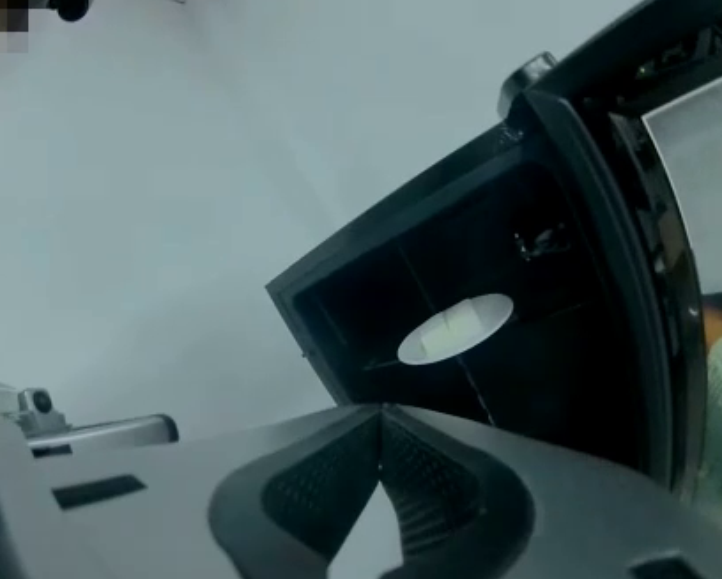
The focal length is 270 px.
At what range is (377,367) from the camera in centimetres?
39.0

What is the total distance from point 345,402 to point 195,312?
0.43 metres

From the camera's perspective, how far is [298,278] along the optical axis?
13.10 inches

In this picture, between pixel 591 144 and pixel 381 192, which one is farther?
pixel 381 192

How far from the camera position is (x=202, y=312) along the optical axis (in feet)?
1.93

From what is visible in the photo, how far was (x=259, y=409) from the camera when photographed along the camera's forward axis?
595mm

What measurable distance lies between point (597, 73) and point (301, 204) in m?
0.92

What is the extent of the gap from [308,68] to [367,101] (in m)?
0.28

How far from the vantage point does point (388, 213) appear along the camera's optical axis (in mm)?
243

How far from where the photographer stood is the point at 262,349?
0.66 metres

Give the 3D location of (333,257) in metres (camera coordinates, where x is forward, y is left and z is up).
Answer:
(0.296, 0.031, 0.035)

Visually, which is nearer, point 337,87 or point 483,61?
point 483,61

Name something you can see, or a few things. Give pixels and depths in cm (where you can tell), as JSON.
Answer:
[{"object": "door", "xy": [653, 254]}, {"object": "plate", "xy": [457, 328], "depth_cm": 29.2}]

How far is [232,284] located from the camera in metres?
0.66

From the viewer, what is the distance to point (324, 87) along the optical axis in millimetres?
723

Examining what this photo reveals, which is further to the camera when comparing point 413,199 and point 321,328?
point 321,328

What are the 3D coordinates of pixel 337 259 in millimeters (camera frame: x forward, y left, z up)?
(295, 27, 33)

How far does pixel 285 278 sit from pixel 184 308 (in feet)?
1.25
